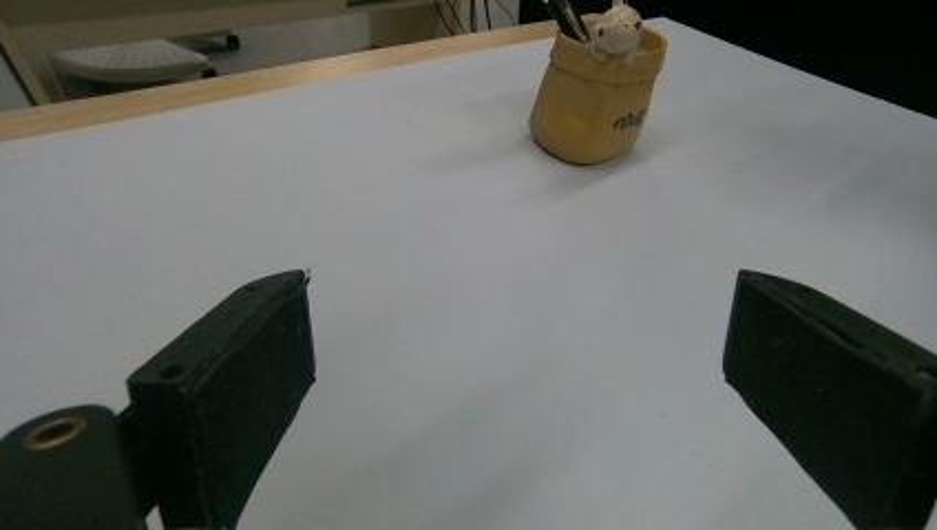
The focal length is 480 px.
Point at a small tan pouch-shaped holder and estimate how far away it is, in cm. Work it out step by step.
Position in the image: (597, 93)
Edges: (547, 76), (649, 107)
Apparent span = √((649 - 547)² + (107 - 76)²) = 107 px
Real span ≈ 7.3 cm
Distance from the camera = focal length · real span / apparent span = 480 · 7.3 / 107 = 32.7 cm
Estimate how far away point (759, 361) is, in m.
0.085
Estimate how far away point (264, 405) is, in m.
0.077
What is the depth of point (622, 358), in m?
0.221
